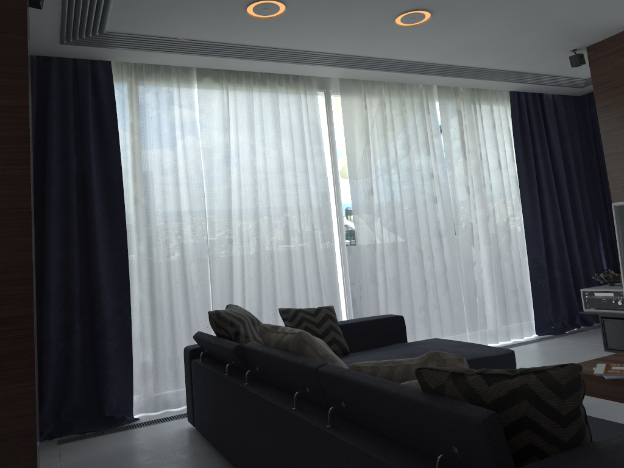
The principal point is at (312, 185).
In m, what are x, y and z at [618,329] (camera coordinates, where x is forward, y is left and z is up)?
(4.34, -2.48, -1.16)

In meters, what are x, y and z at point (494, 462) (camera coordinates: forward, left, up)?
(1.18, -0.40, -0.61)

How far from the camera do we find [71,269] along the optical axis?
3.64m

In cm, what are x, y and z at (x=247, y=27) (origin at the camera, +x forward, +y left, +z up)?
(361, 43, 106)

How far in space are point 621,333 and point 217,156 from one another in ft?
11.6

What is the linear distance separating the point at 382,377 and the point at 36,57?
11.0 ft

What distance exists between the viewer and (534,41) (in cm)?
435

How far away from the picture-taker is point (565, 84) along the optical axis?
5.67 meters

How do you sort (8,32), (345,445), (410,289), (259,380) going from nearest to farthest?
(345,445)
(8,32)
(259,380)
(410,289)

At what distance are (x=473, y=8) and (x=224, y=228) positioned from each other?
2424 mm

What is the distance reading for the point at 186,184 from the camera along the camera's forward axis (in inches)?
163

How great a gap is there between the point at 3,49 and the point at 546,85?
16.8ft

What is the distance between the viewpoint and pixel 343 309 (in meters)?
4.70

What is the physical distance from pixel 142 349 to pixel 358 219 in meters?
2.03

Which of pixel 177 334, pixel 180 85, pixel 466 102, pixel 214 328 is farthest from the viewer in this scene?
pixel 466 102

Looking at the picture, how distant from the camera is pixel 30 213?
214cm

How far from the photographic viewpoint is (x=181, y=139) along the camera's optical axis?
4181mm

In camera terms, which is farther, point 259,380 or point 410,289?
point 410,289

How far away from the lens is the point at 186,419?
11.8 feet

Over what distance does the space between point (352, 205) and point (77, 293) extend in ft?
7.53

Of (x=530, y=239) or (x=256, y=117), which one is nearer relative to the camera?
(x=256, y=117)

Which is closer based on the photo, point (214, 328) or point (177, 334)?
point (214, 328)

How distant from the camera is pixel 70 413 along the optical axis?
11.6 feet
